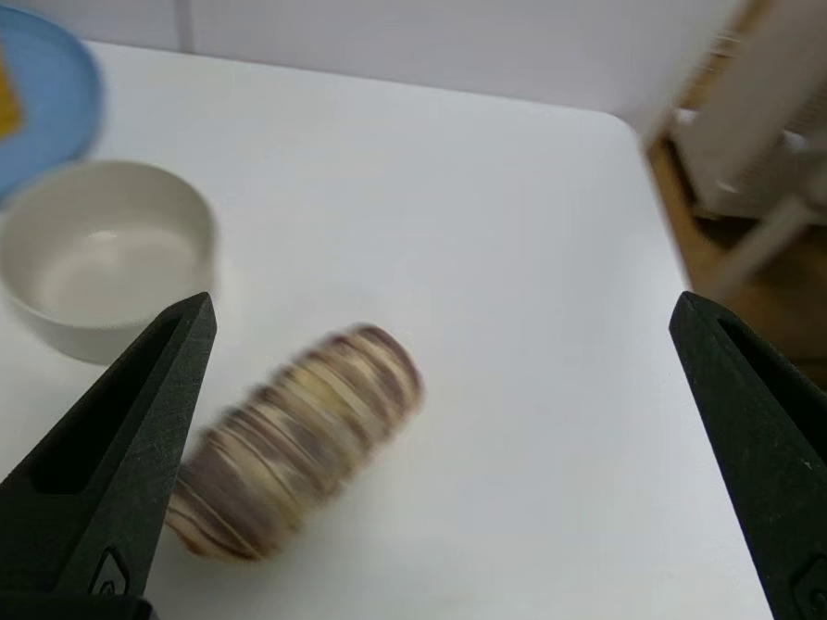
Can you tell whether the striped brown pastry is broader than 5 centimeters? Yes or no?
Yes.
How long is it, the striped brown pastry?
Roughly 14.8 centimeters.
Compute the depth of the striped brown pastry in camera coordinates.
Roughly 28.0 centimeters.
